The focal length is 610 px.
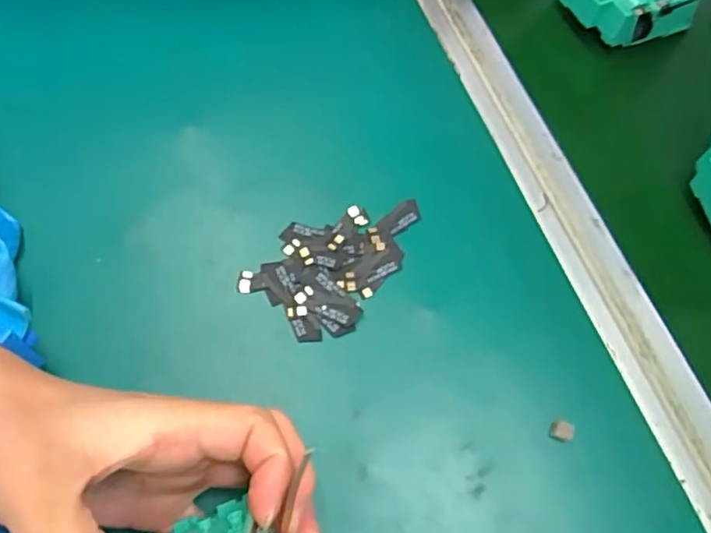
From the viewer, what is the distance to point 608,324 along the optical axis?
13.54 inches

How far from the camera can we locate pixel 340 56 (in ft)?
1.373

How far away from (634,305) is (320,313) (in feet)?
0.564

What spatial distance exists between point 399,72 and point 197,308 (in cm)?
21.1

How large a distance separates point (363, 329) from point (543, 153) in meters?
0.165

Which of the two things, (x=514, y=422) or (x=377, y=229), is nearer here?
(x=514, y=422)

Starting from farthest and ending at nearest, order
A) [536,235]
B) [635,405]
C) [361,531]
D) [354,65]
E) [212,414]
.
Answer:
[354,65] → [536,235] → [635,405] → [361,531] → [212,414]

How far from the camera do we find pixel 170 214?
0.352 meters

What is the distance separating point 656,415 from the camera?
327 millimetres

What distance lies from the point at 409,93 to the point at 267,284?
0.542ft

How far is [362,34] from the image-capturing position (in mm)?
427

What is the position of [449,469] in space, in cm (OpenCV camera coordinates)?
(4.4, 9.7, 30.3)

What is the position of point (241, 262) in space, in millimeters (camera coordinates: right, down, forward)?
(-65, -3, 340)

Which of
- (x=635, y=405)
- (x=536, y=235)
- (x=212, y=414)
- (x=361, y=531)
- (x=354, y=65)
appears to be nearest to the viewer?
(x=212, y=414)

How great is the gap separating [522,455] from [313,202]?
174 millimetres

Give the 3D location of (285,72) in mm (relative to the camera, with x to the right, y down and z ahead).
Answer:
(-49, -135, 414)

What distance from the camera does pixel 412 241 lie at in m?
0.352

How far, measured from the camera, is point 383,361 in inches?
12.71

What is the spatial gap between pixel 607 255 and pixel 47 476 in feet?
0.998

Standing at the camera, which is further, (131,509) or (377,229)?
(377,229)

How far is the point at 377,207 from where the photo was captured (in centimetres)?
35.8

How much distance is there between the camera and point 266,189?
0.366 metres

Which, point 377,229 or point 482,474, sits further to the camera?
point 377,229
